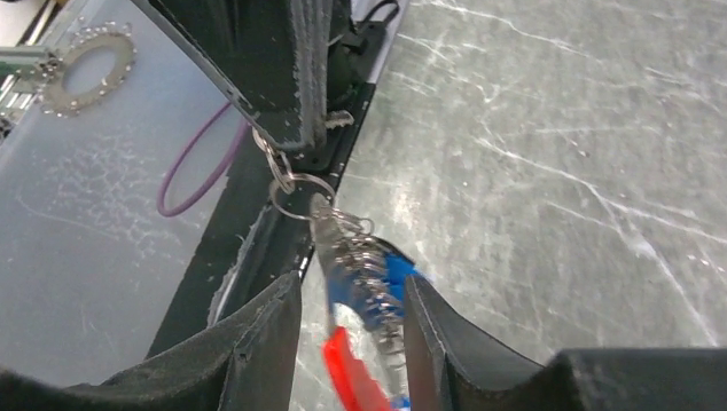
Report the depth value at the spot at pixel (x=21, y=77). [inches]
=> approx. 29.2 in
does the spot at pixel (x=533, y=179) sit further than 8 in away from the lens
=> yes
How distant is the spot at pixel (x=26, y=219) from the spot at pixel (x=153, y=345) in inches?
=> approx. 10.7 in
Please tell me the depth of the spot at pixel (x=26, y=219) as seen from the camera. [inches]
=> approx. 23.0 in
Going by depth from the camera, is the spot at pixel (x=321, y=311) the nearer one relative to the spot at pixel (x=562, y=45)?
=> yes
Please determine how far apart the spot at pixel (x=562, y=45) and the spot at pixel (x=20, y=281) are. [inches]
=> approx. 24.3 in
